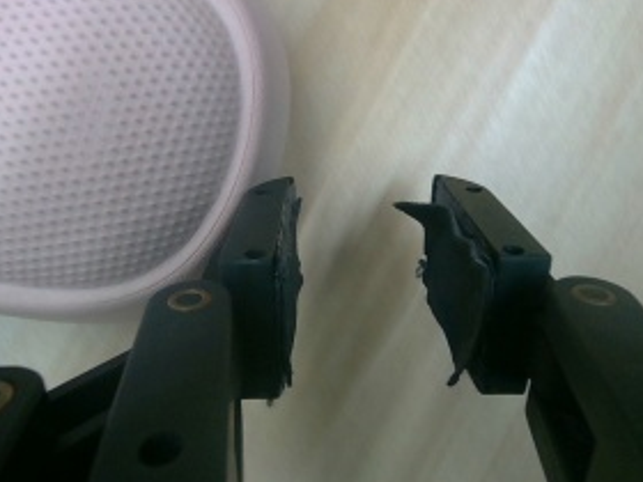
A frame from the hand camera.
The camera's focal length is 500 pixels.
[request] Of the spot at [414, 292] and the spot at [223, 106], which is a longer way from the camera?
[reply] the spot at [414, 292]
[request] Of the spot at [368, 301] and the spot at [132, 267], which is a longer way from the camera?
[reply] the spot at [368, 301]
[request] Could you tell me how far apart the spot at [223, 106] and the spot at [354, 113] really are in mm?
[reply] roughly 38mm
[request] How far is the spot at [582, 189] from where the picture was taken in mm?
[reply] roughly 121mm
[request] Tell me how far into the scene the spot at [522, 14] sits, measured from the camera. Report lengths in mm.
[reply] roughly 117mm
